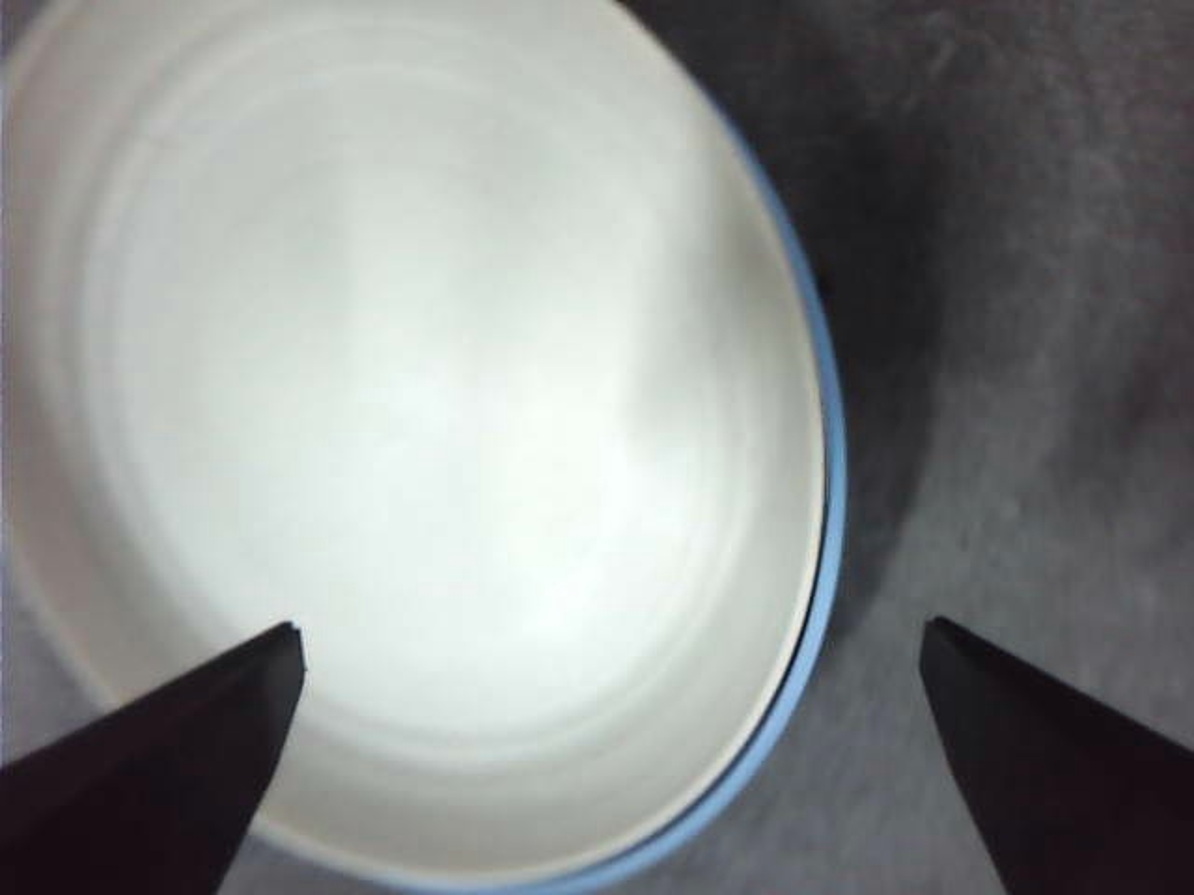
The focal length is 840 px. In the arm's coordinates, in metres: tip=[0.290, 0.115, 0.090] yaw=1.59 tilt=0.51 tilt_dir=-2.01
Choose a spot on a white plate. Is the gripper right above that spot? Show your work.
White plate: at (407, 353)
Spot straight below the gripper: (738, 553)
Gap right in the image ≈ -0.084 m
Gap up in the image ≈ 0.038 m
Image right, in the arm's axes = (cos(yaw), sin(yaw)) = (cos(1.59), sin(1.59)) = (-0.019, 1.000)
Image up, in the arm's axes = (-sin(yaw), cos(yaw)) = (-1.000, -0.019)
Move = gap right × image right + gap up × image up = -0.084 × (-0.019, 1.000) + 0.038 × (-1.000, -0.019) = (-0.036, -0.085) m
Goal = tip + move = (0.290, 0.115) + (-0.036, -0.085) = (0.254, 0.030) m
Distance to move = √((-0.036)² + (-0.085)²) = 0.092 m
Lined up (within 0.02 m)? 0.092 ≥ 0.02, so no
